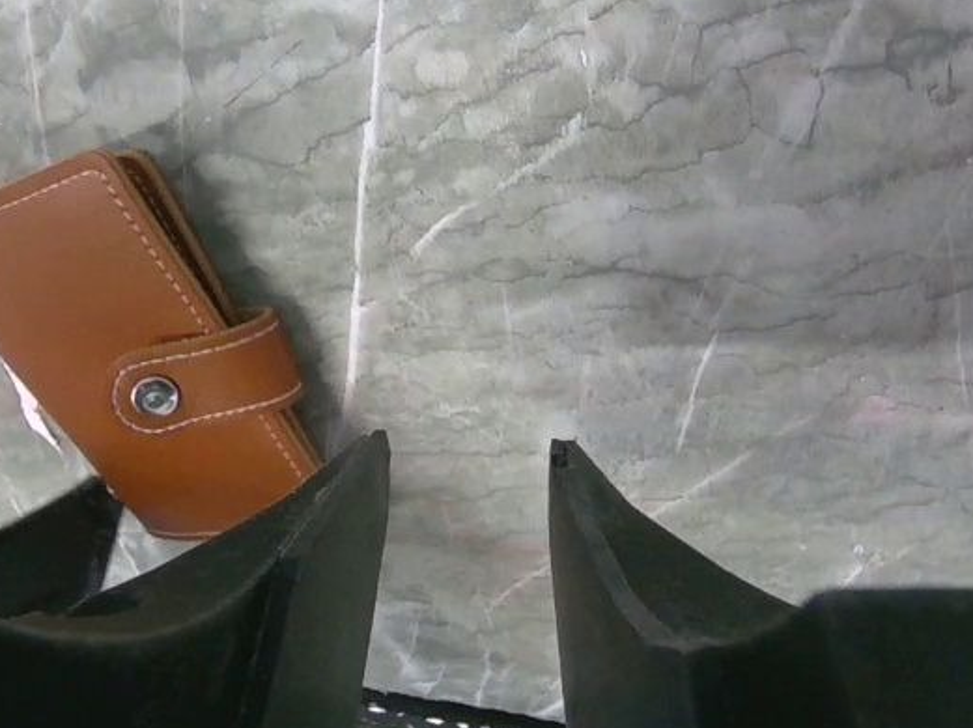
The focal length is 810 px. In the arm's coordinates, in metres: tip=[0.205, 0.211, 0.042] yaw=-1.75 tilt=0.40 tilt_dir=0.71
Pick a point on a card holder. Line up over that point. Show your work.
Card holder: at (70, 264)
Spot straight below the gripper: (518, 346)
Error right in the picture ≈ -0.094 m
Error up in the picture ≈ 0.016 m
Picture right, in the arm's axes = (cos(yaw), sin(yaw)) = (cos(-1.75), sin(-1.75)) = (-0.178, -0.984)
Picture up, in the arm's axes = (-sin(yaw), cos(yaw)) = (0.984, -0.178)
Move = error right * picture right + error up * picture up = -0.094 * (-0.178, -0.984) + 0.016 * (0.984, -0.178) = (0.032, 0.090) m
New position = tip + move = (0.205, 0.211) + (0.032, 0.090) = (0.237, 0.301) m
Length of the move = sqrt(0.032^2 + 0.090^2) = 0.096 m
Lined up already (within 0.02 m)? 0.096 >= 0.02, so no
